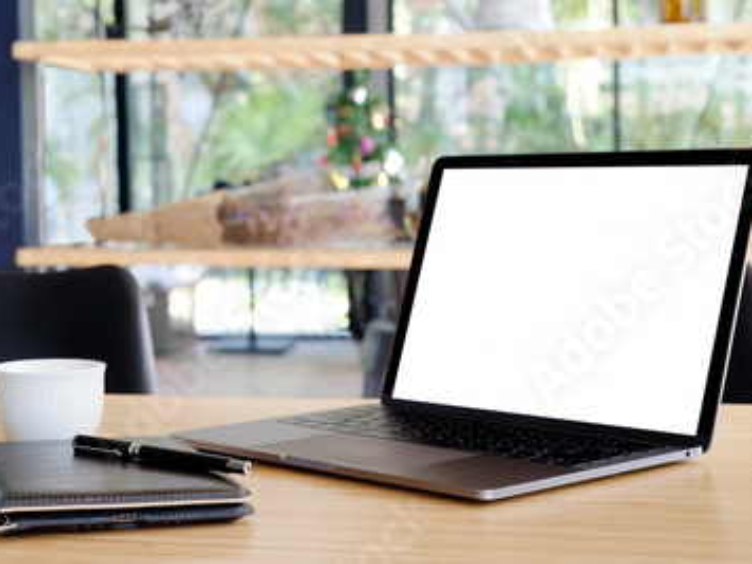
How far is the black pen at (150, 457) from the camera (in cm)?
83.7
